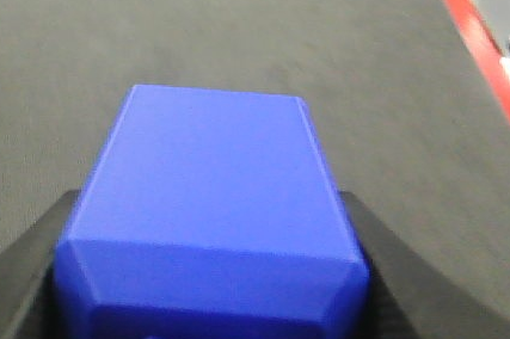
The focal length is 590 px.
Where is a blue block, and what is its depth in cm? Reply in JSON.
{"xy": [209, 258], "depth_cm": 8.8}
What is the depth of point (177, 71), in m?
0.52
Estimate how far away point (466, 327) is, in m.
0.08
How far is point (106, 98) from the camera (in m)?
0.48
